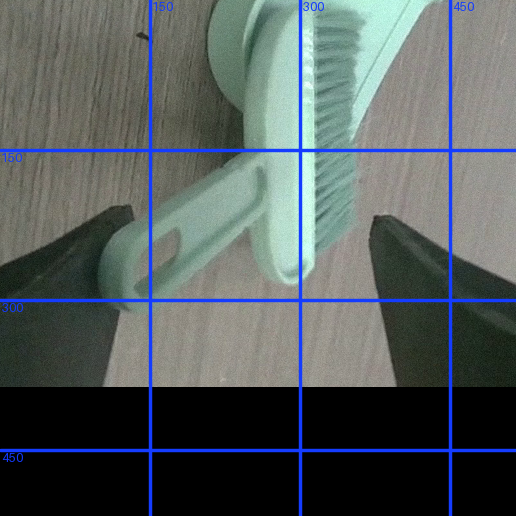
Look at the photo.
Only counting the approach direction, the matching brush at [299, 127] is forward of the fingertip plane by 2.4 inches.
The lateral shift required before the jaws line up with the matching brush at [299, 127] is 0.7 inches to the right.
